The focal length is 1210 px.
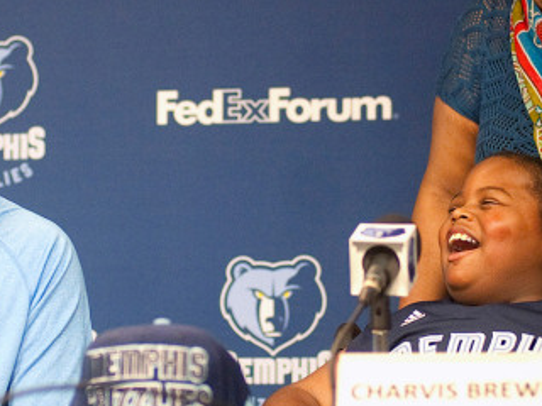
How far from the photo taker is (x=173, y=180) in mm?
3335

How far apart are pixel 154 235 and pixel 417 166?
0.74 m

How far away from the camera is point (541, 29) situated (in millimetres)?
2384

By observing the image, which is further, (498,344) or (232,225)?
(232,225)

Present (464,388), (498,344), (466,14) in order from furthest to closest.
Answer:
(466,14) > (498,344) > (464,388)

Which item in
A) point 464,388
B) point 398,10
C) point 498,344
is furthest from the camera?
point 398,10

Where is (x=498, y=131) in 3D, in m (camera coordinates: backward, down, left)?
(-2.42, -0.14, -0.45)

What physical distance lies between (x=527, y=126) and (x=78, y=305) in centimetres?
94

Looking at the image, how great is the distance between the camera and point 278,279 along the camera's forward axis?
3.27 meters

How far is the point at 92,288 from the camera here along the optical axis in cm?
333

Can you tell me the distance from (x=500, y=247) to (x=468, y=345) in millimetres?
205

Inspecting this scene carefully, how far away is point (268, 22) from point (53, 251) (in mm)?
1323

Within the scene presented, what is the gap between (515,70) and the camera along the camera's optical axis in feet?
7.91

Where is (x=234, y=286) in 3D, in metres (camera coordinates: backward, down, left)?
(-3.29, 0.23, 0.10)

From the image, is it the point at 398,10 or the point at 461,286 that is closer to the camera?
the point at 461,286

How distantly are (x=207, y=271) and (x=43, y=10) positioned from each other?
88 cm

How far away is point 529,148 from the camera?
2.38 meters

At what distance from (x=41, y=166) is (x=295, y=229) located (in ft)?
2.43

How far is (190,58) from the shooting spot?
3356 millimetres

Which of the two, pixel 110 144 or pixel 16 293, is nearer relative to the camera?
pixel 16 293

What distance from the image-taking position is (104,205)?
11.0 feet

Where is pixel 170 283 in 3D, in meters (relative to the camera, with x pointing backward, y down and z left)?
(-3.32, 0.22, 0.28)

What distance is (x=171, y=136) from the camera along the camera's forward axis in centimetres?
334
